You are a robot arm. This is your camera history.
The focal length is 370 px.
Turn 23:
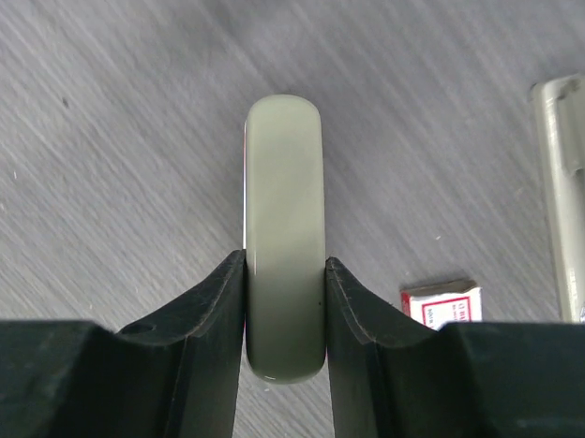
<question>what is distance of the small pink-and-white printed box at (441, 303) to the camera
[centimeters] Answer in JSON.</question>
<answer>{"value_cm": 19.2}</answer>
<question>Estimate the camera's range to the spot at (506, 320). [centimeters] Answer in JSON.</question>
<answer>{"value_cm": 21.0}</answer>
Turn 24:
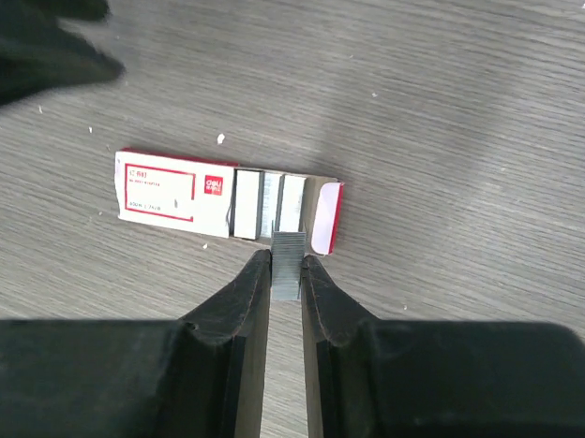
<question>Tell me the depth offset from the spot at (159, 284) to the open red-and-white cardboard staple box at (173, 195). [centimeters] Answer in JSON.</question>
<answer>{"value_cm": -3.0}</answer>
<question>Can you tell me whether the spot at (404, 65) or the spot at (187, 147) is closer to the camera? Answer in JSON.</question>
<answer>{"value": "spot at (404, 65)"}</answer>
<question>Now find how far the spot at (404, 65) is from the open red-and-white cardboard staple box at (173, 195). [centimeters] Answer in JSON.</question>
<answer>{"value_cm": 13.3}</answer>
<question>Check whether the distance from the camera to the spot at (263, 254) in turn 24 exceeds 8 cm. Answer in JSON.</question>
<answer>{"value": true}</answer>
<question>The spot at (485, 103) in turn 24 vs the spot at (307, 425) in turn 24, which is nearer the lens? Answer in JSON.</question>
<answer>{"value": "spot at (485, 103) in turn 24"}</answer>
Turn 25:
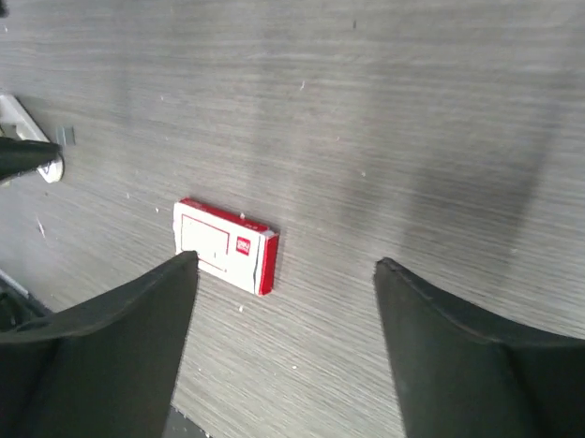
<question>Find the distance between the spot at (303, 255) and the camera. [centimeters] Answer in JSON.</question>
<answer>{"value_cm": 20.3}</answer>
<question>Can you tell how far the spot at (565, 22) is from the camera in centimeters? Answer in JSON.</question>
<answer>{"value_cm": 12.4}</answer>
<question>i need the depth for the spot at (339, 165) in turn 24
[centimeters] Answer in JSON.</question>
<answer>{"value_cm": 18.7}</answer>
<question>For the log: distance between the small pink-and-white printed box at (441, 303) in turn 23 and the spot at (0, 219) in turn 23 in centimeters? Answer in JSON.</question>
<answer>{"value_cm": 22.8}</answer>
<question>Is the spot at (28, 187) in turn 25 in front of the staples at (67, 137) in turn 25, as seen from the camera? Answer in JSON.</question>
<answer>{"value": false}</answer>
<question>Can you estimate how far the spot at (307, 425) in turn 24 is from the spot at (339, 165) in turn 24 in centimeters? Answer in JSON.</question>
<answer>{"value_cm": 16.2}</answer>
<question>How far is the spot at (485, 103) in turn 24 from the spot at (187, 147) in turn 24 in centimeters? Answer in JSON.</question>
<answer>{"value_cm": 15.1}</answer>
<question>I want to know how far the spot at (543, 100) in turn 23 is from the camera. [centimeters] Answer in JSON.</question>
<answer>{"value_cm": 18.8}</answer>
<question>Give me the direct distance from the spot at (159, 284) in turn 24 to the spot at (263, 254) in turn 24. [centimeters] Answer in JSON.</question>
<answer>{"value_cm": 11.2}</answer>
